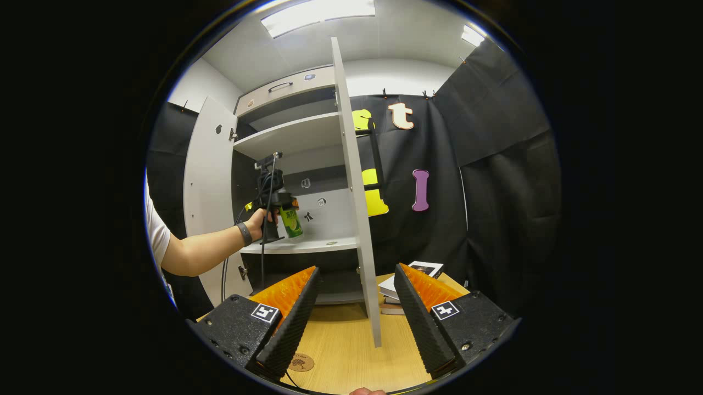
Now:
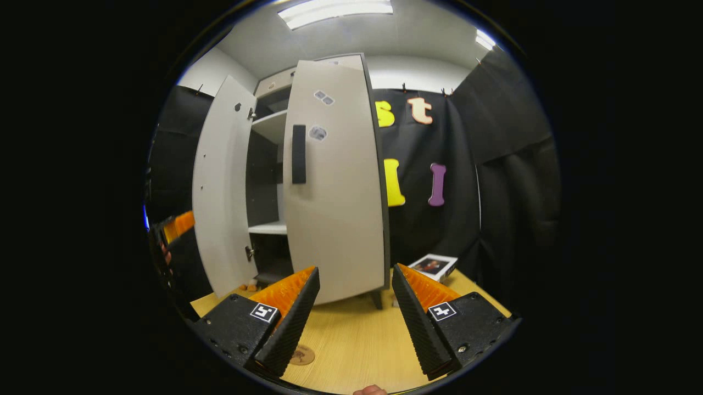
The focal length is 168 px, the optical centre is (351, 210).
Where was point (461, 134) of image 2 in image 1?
[444, 137]
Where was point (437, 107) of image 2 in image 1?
[418, 110]
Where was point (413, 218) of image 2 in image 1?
[397, 225]
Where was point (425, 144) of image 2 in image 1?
[407, 150]
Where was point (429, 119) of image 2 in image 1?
[410, 124]
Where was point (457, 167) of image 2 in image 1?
[440, 170]
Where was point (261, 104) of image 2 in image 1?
[242, 123]
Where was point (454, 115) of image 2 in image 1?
[436, 117]
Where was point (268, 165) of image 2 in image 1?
[253, 184]
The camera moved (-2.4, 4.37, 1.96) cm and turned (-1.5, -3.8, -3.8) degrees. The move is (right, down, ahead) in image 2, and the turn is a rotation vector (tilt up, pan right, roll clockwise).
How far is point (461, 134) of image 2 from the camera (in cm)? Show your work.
Same point in image 1: (444, 137)
Lens distortion: too large to triangulate
Depth by eye ≈ 76.9 cm
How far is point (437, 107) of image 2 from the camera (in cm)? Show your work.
Same point in image 1: (418, 110)
Lens distortion: too large to triangulate
Depth by eye ≈ 76.4 cm
